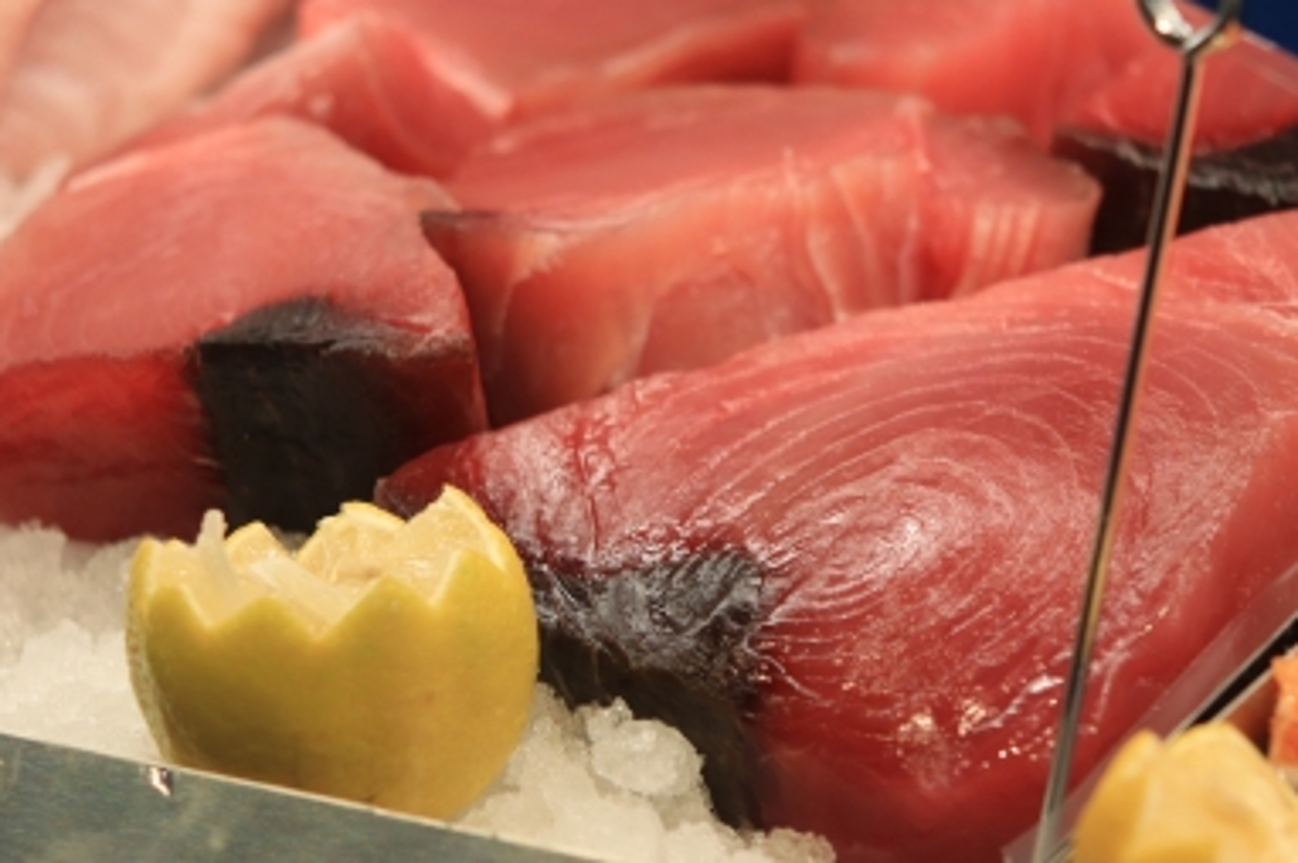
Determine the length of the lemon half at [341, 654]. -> Roughly 6.2 cm at its longest.
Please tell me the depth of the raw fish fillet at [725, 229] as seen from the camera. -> Looks like 55.9 cm.
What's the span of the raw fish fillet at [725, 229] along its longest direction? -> I make the raw fish fillet at [725, 229] about 12.4 cm.
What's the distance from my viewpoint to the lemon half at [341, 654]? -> The lemon half at [341, 654] sits about 43.0 cm away.
